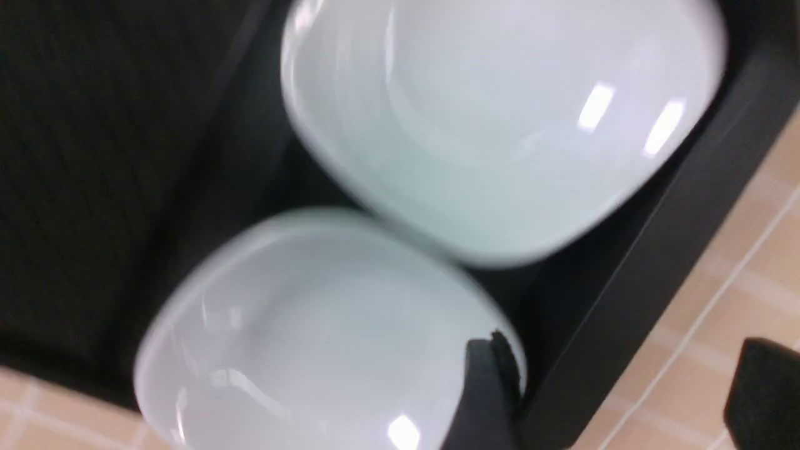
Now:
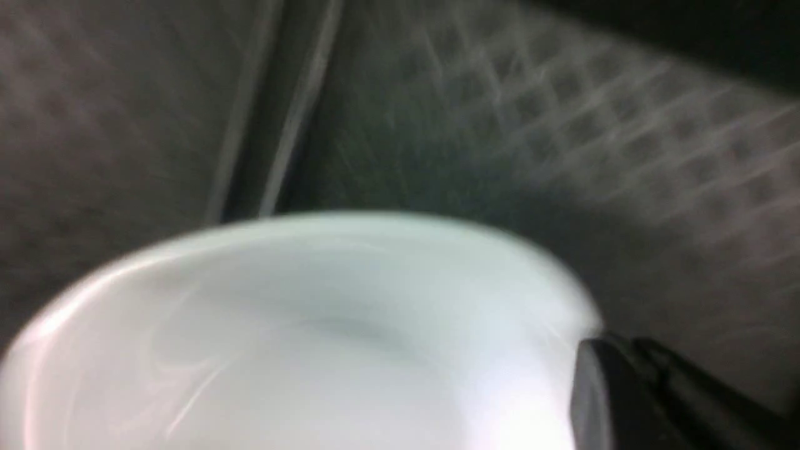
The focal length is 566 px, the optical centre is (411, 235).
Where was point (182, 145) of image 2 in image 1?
out of view
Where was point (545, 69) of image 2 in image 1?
out of view
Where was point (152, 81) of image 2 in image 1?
out of view
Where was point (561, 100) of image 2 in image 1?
out of view
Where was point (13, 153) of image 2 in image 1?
out of view
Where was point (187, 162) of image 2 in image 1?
out of view
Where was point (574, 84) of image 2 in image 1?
out of view
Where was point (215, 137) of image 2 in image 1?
out of view
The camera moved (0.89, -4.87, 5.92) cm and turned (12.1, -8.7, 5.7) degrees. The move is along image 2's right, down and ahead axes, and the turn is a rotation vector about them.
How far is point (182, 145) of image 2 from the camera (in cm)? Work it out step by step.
Match in image 1: out of view, so can't triangulate
Depth by eye ≈ 14.9 cm
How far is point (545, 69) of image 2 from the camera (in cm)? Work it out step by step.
Match in image 1: out of view, so can't triangulate
Depth by eye ≈ 14.1 cm
